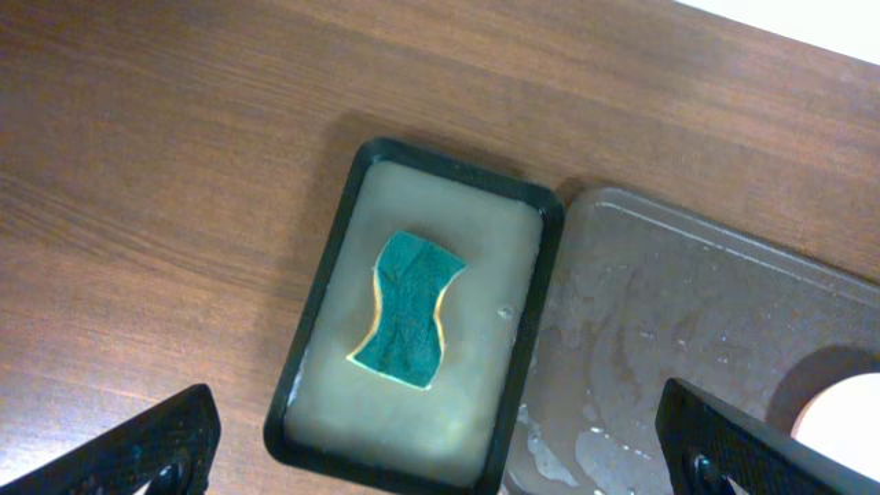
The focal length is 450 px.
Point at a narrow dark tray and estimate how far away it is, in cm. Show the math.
Pixel: (294, 454)
Opposite edges: (309, 294), (530, 351)
Apparent size = √((530 - 309)² + (351 - 294)²) = 228 px
Real size ≈ 19.4 cm
Depth = focal length · real size / apparent size = 450 · 19.4 / 228 = 38.3 cm
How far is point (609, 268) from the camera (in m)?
0.424
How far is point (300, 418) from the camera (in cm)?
36.5
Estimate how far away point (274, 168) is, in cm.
40.5
